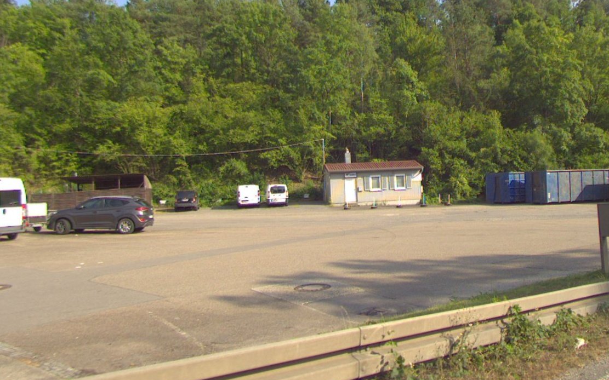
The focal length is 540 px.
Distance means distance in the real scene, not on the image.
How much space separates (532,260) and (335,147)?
46.1m

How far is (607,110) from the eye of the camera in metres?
59.1

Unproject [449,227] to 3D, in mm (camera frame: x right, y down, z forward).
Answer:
(6107, 1515, 22541)

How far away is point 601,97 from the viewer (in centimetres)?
6500

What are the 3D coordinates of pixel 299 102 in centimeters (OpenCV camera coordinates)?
(-53, -945, 6088)

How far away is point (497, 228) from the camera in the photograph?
830 inches

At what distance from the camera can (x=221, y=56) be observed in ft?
209

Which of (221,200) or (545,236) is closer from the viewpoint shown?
(545,236)

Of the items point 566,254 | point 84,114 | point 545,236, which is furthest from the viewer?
point 84,114

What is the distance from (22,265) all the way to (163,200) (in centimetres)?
3684

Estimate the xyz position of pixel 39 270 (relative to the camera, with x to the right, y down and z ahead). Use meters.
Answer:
(-6.63, 1.93, 14.47)

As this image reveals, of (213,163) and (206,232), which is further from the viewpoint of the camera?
(213,163)

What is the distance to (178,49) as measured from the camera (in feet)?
202

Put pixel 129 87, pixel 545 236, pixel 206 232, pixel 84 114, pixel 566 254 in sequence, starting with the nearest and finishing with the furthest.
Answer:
pixel 566 254
pixel 545 236
pixel 206 232
pixel 129 87
pixel 84 114

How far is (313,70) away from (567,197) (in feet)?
88.4

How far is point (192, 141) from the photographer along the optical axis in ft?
182

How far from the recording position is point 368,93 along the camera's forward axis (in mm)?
66238

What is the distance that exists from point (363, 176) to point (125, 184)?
22.0 meters

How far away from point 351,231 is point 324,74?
115 feet

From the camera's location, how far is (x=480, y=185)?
161 feet

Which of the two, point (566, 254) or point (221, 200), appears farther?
point (221, 200)

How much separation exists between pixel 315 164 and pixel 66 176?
2394cm

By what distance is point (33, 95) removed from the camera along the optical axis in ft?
190
